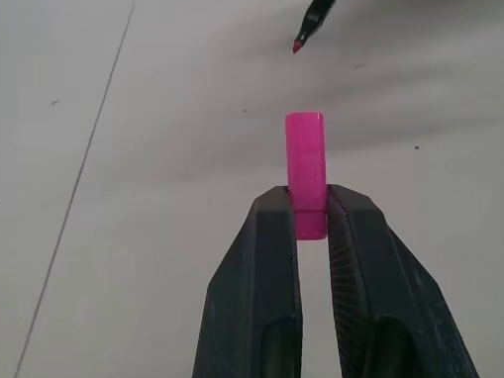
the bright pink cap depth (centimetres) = 9.8
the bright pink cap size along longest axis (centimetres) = 3.2
